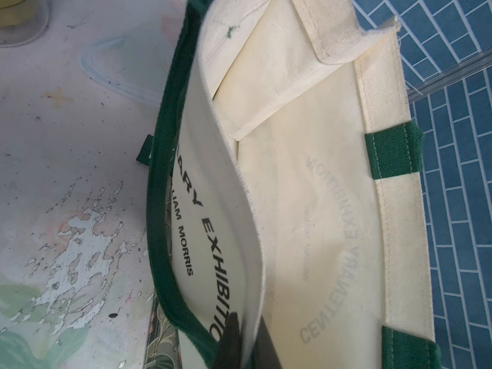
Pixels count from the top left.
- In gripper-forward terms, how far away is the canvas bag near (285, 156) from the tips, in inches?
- 7.2 inches
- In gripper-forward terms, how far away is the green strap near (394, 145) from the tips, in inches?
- 4.0 inches
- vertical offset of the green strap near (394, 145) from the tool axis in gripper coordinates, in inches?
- up 1.7 inches
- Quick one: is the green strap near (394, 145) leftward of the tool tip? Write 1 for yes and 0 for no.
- 0
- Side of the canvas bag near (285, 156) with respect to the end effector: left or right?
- right
